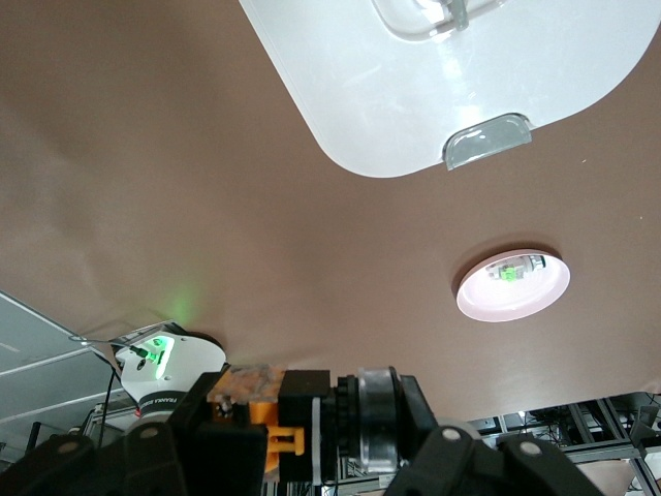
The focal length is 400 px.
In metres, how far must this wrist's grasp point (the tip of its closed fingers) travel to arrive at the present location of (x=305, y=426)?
0.040

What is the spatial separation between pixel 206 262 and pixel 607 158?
57.4 cm

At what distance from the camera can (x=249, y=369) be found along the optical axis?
0.146m

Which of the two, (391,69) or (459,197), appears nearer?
(391,69)

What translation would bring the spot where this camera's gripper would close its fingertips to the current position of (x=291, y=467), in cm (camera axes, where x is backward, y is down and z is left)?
(3.9, 0.6, 0.3)

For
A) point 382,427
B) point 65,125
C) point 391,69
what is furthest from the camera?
point 65,125

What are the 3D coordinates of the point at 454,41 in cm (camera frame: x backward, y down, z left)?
(-25.2, -13.3, -7.7)

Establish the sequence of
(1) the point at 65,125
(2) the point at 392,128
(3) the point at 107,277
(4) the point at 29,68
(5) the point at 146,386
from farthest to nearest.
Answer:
(5) the point at 146,386
(3) the point at 107,277
(1) the point at 65,125
(4) the point at 29,68
(2) the point at 392,128

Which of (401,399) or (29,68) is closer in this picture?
(401,399)

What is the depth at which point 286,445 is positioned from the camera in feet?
0.410

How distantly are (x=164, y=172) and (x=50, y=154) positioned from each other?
131 mm

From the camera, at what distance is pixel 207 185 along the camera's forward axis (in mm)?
513

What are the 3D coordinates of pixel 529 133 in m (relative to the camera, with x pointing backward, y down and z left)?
(-0.295, -0.088, -0.145)

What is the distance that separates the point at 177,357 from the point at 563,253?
0.689 meters

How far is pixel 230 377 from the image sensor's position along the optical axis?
142 mm

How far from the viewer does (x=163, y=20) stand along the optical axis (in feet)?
1.222

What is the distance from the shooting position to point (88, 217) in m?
0.544

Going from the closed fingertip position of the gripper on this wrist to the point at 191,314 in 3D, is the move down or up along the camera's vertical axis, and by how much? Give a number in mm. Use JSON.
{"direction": "down", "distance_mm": 50}

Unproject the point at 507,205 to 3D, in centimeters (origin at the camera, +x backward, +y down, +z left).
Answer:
(-55.4, -6.6, -24.2)

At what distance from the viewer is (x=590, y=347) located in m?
0.861

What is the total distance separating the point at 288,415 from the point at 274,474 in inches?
0.82

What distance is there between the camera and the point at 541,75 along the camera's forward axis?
0.268 meters

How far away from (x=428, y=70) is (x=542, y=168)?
0.322 metres

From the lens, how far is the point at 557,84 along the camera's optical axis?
0.892 ft

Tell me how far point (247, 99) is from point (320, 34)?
8.01 inches

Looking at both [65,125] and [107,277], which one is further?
[107,277]

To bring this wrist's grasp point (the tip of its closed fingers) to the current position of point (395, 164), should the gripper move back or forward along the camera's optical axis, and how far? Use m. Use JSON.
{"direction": "forward", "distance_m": 0.152}
